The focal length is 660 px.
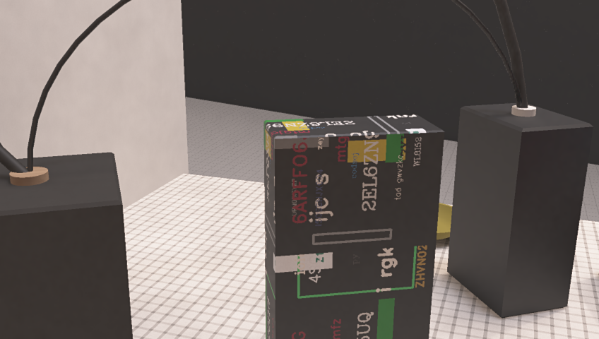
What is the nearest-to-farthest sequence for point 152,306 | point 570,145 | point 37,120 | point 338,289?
point 338,289, point 37,120, point 570,145, point 152,306

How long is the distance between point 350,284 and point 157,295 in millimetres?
213

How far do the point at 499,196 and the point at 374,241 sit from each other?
0.161 meters

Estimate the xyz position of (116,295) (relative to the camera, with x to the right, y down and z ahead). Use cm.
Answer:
(-10.1, 7.0, 36.5)

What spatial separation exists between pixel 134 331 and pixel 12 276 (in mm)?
127

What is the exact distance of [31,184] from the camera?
0.373 metres

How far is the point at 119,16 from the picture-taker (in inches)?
25.03

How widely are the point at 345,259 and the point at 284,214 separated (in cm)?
4.1

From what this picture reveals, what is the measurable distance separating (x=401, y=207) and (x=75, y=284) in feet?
0.589

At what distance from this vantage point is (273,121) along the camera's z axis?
34.2 centimetres

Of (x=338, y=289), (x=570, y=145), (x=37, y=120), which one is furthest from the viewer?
(x=570, y=145)

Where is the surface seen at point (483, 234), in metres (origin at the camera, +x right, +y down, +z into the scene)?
(0.135, 0.047, 0.484)

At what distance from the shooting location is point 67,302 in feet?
1.172

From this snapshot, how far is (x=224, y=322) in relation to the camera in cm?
46.5

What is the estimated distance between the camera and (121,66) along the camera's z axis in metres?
0.648

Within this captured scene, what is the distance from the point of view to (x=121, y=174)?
667mm

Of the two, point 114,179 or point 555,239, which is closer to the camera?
point 114,179

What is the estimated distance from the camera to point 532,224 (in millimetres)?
455

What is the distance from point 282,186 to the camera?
318 mm

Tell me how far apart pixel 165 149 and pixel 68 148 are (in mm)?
171

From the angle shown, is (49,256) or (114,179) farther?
(114,179)

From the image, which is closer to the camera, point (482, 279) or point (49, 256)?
point (49, 256)

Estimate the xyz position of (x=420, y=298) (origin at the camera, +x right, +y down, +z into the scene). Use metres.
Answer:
(0.065, 0.069, 0.352)
